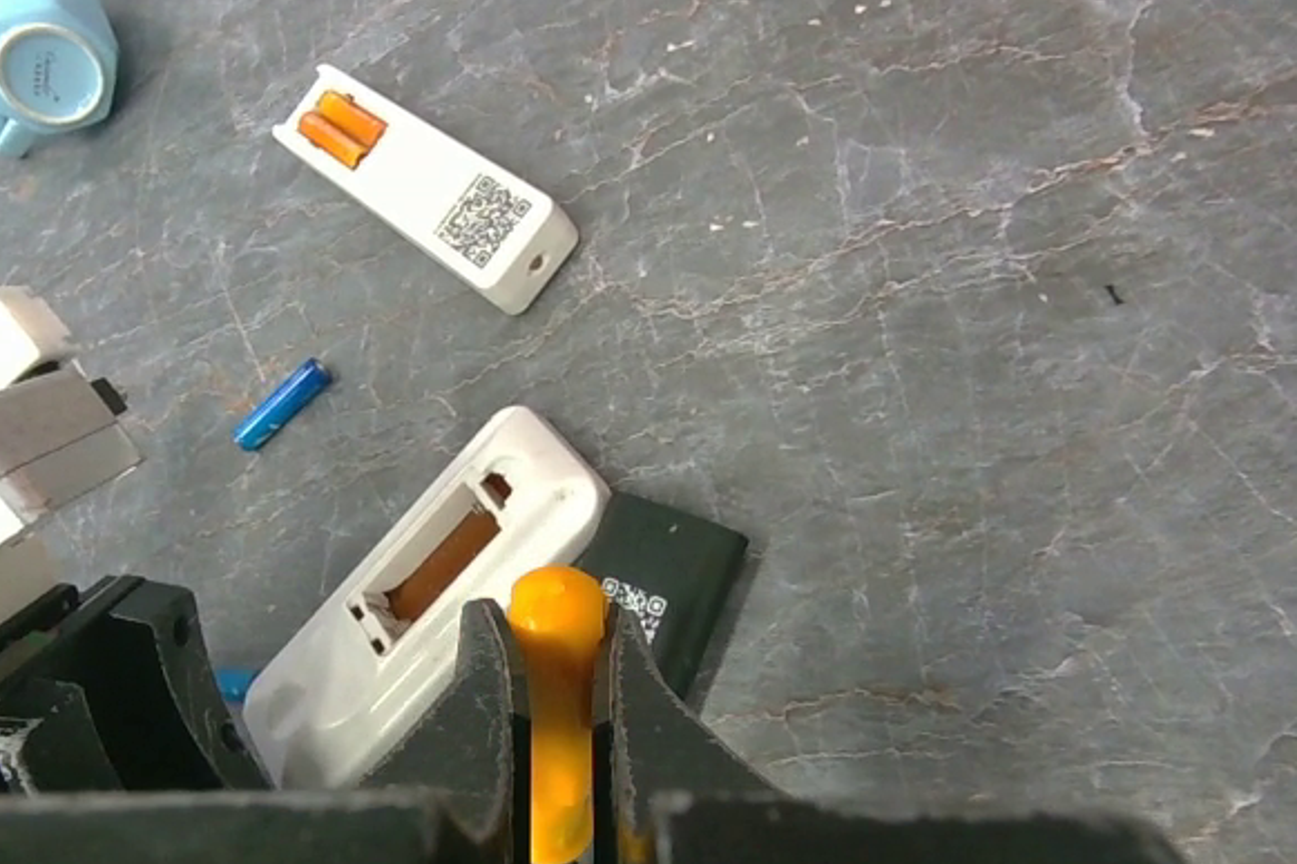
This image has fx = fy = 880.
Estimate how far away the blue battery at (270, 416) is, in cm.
33.2
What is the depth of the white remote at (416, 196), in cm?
29.0
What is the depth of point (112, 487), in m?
0.359
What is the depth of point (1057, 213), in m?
0.213
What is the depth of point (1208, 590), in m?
0.178
